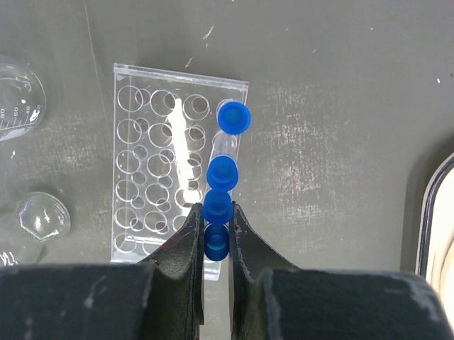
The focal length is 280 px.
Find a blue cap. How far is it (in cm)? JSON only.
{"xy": [234, 116], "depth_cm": 10.7}
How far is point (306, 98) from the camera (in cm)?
19.0
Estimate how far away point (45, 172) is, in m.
0.206
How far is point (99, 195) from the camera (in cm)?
21.1
